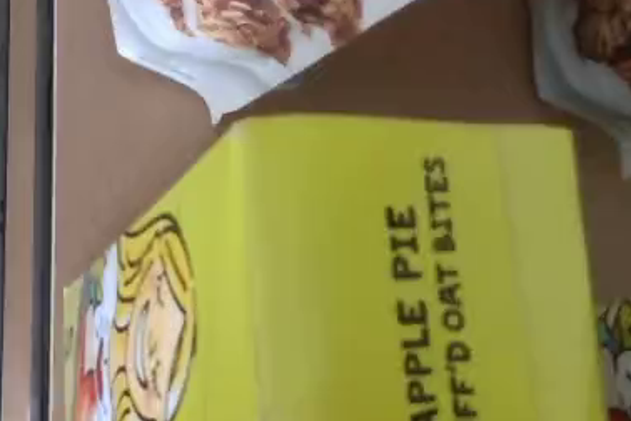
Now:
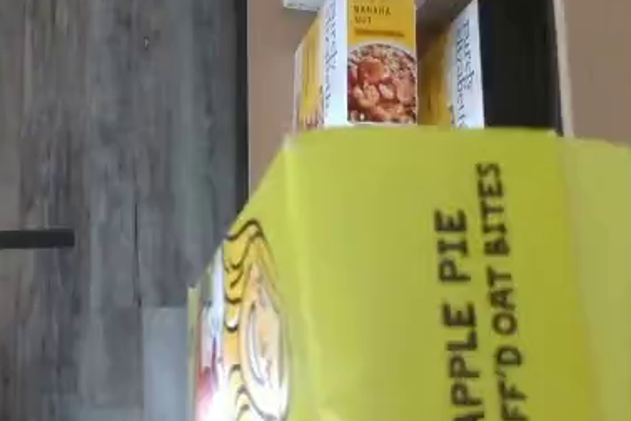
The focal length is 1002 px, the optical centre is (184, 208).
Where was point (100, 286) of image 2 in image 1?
out of view
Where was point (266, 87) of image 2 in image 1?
[26, 158]
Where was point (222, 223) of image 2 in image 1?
out of view
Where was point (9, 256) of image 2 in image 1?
out of view
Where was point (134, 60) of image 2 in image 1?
out of view
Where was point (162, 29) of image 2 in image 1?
out of view
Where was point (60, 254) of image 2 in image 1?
out of view
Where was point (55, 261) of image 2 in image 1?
out of view
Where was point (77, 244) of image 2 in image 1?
out of view
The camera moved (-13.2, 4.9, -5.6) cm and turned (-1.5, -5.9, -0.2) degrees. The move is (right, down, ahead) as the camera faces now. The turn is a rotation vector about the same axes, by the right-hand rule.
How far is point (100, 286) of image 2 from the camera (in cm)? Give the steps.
Match in image 1: out of view, so can't triangulate
Estimated depth ~ 102.4 cm
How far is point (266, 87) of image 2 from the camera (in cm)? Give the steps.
Match in image 1: (26, 158)
Lens distortion: small
Without the rotation = (26, 158) rotated by (1.5, 5.9, 0.2) degrees = (130, 132)
Parallax in x = 130 - 266 = -136 px
Pixels from centre = 130 - 184 = -54 px
Depth = (focal length * move right - pixels from centre * move ahead) / parallax = (1002 * (-13.2) - (-54) * (-5.6)) / (-136) = (-13226.4 - 302.4) / (-136) = -13528.8 / (-136) = 99.5 cm
